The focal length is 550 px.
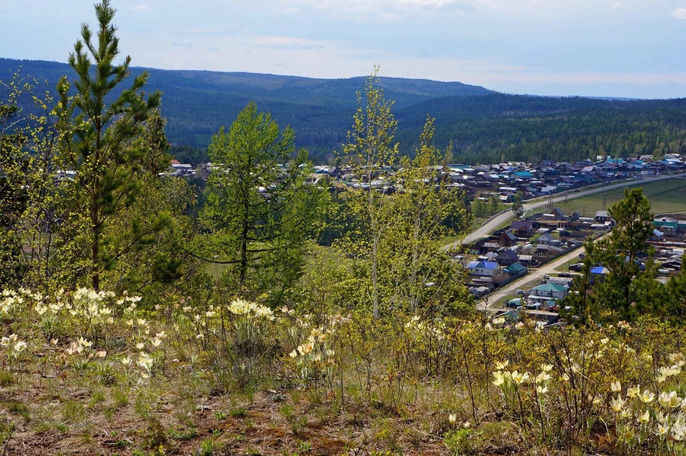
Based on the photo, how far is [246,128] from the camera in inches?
611

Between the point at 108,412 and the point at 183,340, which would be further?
the point at 183,340

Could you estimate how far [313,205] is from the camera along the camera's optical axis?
15.9m

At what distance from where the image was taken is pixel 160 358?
558 centimetres

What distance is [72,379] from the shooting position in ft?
16.3

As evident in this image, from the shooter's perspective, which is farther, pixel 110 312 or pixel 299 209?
pixel 299 209

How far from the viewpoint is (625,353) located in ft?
13.8

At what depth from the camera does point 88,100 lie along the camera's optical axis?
11.6 metres

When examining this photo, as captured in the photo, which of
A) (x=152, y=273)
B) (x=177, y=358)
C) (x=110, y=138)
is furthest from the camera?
(x=152, y=273)

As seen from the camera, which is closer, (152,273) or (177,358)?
(177,358)

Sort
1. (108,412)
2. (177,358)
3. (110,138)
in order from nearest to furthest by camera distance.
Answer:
(108,412) → (177,358) → (110,138)

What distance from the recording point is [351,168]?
47.3 feet

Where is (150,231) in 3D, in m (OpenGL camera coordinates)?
(-4.47, -0.09, -12.67)

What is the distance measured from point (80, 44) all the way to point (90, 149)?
85.0 inches

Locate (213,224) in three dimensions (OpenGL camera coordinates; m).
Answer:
(-3.73, 0.11, -15.70)

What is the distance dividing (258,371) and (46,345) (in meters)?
2.77

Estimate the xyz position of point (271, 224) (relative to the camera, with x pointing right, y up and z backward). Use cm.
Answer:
(-209, 11, -1595)

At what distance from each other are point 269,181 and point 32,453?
40.9 feet

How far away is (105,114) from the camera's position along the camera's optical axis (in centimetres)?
1177

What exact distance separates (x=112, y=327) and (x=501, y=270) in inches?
2352

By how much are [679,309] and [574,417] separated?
13744 mm

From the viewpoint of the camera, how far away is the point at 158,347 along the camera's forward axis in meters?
5.76

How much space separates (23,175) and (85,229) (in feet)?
11.6
